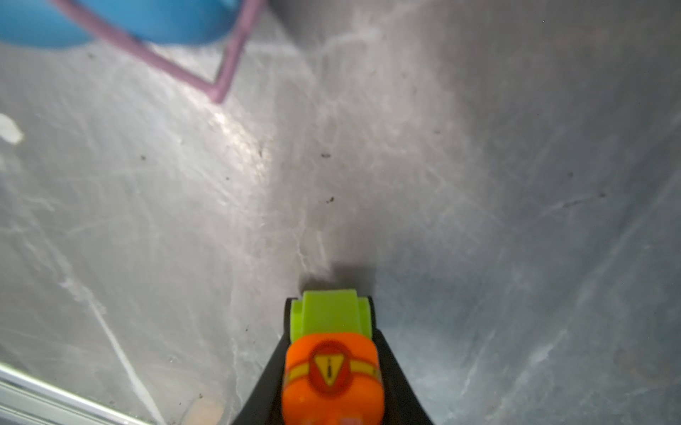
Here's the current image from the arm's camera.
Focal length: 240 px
When you look at this picture and think about how far things are from the camera, which would you say is nearer, point 258,65 or point 66,281? Return JSON.
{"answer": "point 258,65"}
Check whether the distance from the camera to point 84,214 exceeds 5.8 inches. Return JSON.
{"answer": false}
Camera distance of point 192,285? [inches] Return JSON.
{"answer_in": 3.6}
camera to point 239,272 distance pls
[inches] Return JSON.
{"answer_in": 3.5}
Estimate depth: point 300,239. [inches] Return JSON.
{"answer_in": 3.3}
